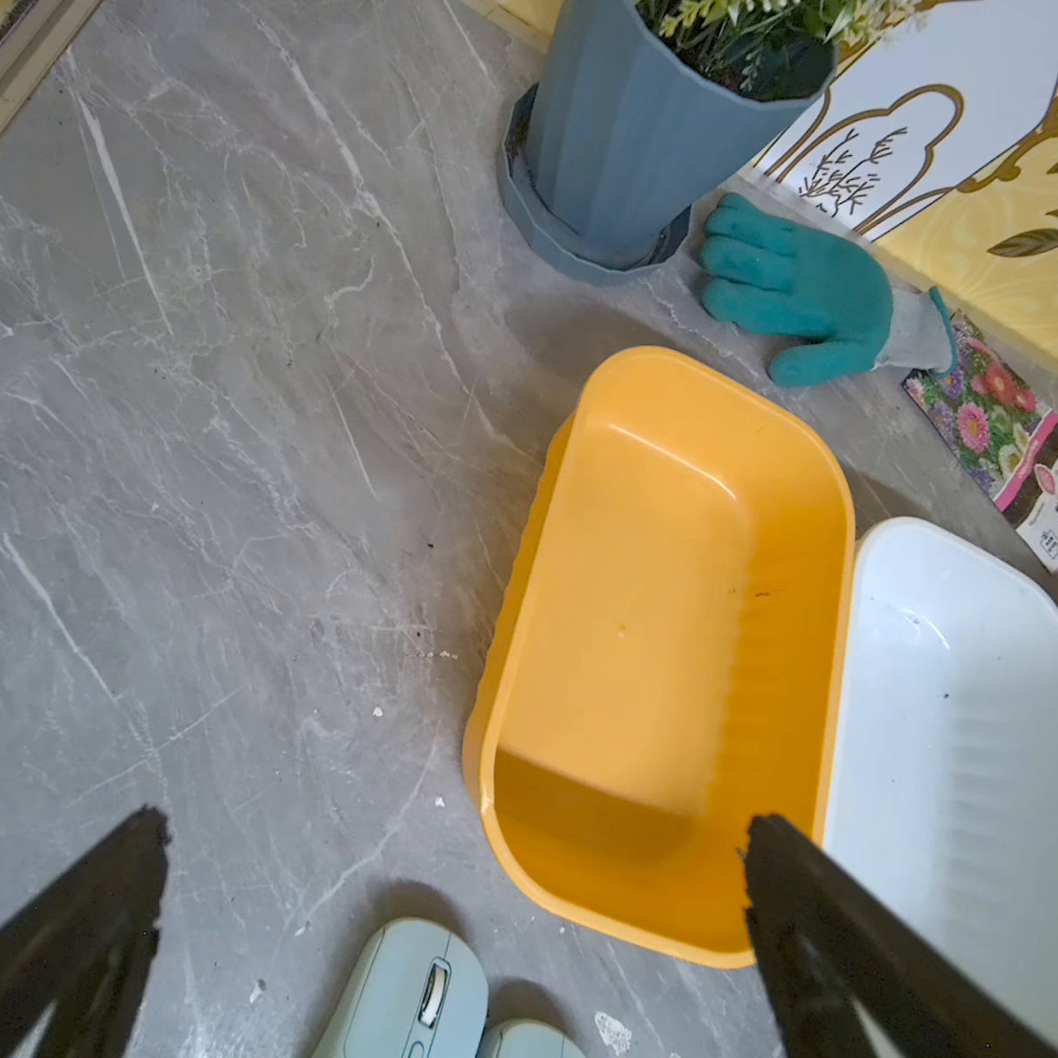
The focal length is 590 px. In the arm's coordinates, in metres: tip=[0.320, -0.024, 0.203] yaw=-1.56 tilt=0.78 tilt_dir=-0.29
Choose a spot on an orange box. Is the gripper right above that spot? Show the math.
Orange box: at (650, 725)
Going straight down, the gripper lands at: (328, 741)
Error right in the picture ≈ 0.170 m
Error up in the picture ≈ 0.003 m
Picture right, in the arm's axes = (cos(yaw), sin(yaw)) = (cos(-1.56), sin(-1.56)) = (0.011, -1.000)
Picture up, in the arm's axes = (-sin(yaw), cos(yaw)) = (1.000, 0.011)
Move = error right * picture right + error up * picture up = 0.170 * (0.011, -1.000) + 0.003 * (1.000, 0.011) = (0.005, -0.170) m
New position = tip + move = (0.320, -0.024) + (0.005, -0.170) = (0.325, -0.194) m
Length of the move = sqrt(0.005^2 + (-0.170)^2) = 0.170 m
Lined up (within 0.02 m)? 0.170 >= 0.02, so no
